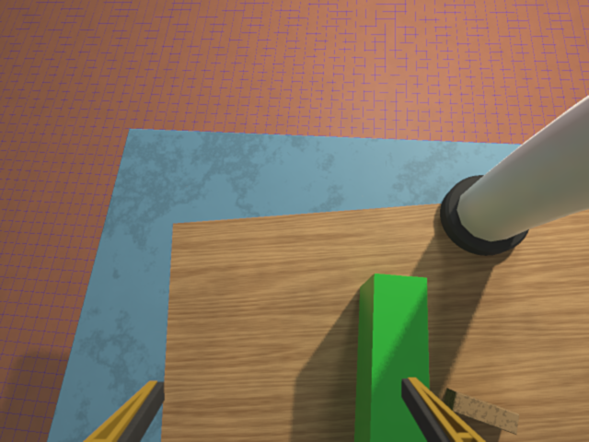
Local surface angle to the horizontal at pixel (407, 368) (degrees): 0
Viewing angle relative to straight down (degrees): 18
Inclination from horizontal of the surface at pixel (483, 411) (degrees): 0
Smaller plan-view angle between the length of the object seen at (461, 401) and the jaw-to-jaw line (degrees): 19
